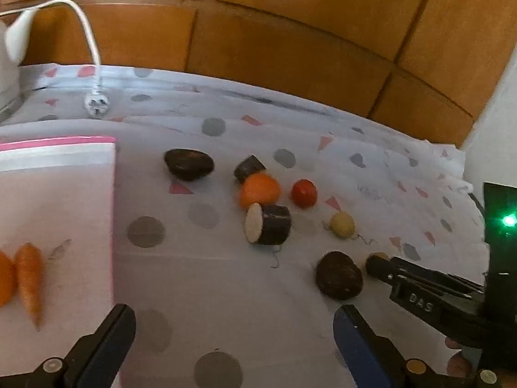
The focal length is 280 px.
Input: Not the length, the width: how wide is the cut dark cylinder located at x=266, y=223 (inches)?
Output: 1.6
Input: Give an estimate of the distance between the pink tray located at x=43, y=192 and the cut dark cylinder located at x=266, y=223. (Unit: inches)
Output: 7.8
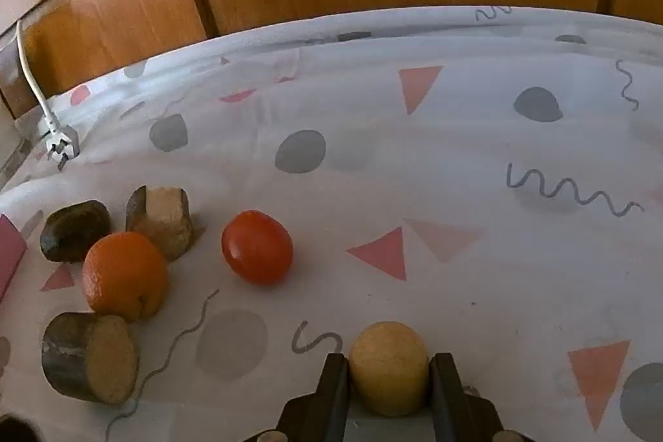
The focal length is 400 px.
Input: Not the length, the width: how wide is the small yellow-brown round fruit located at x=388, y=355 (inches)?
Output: 0.9
